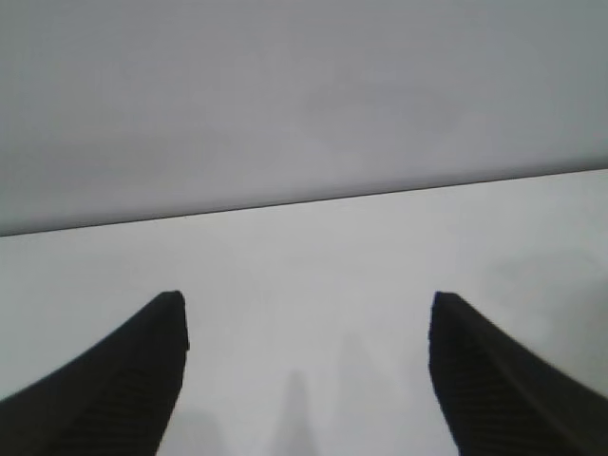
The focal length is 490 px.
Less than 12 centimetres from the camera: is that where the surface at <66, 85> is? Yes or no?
no
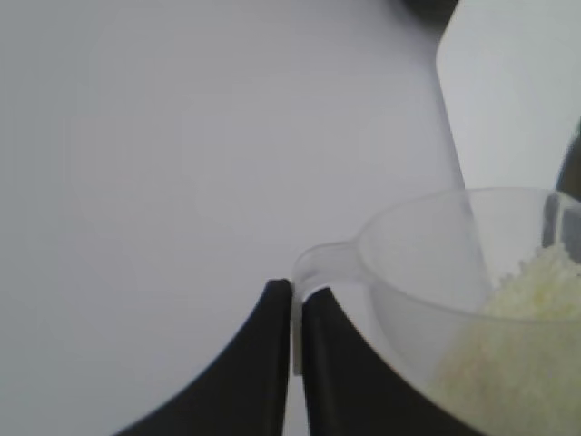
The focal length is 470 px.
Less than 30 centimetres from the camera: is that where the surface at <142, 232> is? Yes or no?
no
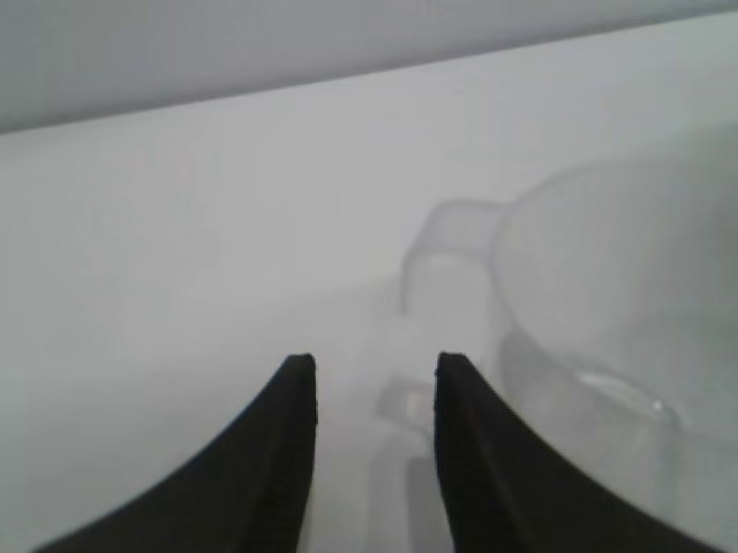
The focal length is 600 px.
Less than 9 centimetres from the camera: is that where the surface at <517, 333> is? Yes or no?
no
